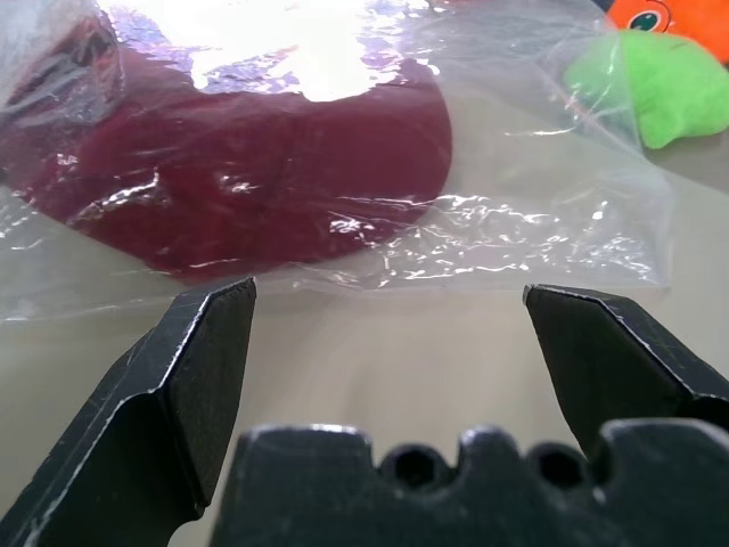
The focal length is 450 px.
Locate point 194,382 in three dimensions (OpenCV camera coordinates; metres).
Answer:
(-0.024, 0.016, 0.064)

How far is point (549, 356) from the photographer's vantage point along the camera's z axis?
9.3 cm

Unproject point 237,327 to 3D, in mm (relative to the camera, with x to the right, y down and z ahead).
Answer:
(-24, 11, 88)

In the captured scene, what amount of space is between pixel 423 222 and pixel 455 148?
2.12 inches

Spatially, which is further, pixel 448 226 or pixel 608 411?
pixel 448 226

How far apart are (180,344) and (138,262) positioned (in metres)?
0.116

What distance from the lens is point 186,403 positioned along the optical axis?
0.061 metres

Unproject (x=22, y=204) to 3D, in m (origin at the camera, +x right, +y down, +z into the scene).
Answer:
(-0.124, -0.025, 0.164)

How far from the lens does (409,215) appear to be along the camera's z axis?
192 mm

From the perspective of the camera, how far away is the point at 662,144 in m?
0.256

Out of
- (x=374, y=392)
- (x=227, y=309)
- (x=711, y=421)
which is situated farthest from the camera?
(x=374, y=392)

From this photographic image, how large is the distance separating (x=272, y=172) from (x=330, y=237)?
0.113ft

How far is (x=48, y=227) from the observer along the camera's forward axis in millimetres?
163

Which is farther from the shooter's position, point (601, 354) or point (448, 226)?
point (448, 226)

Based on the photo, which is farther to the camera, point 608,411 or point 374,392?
point 374,392

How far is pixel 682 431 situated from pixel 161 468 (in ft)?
0.215

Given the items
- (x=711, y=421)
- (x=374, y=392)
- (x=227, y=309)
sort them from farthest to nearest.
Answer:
(x=374, y=392)
(x=227, y=309)
(x=711, y=421)

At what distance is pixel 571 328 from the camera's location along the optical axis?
83 millimetres

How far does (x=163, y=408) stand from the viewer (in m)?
0.057

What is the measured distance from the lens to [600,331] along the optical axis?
0.073 meters

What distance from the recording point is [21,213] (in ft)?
0.534

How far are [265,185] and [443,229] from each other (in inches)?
3.02
